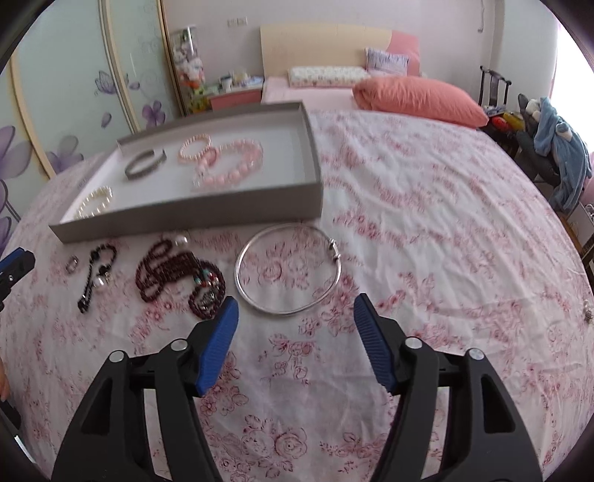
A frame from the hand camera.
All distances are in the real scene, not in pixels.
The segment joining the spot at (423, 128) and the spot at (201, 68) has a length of 2.085m.
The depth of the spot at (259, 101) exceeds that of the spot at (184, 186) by 1.395m.
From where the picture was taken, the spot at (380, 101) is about 0.861m away.
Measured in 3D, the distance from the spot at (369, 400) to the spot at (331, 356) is 0.034m.
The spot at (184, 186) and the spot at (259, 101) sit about 1.775m from each other.
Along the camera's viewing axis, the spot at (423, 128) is 0.302m out.
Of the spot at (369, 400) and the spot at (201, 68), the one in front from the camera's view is the spot at (369, 400).
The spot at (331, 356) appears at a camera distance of 0.112m.
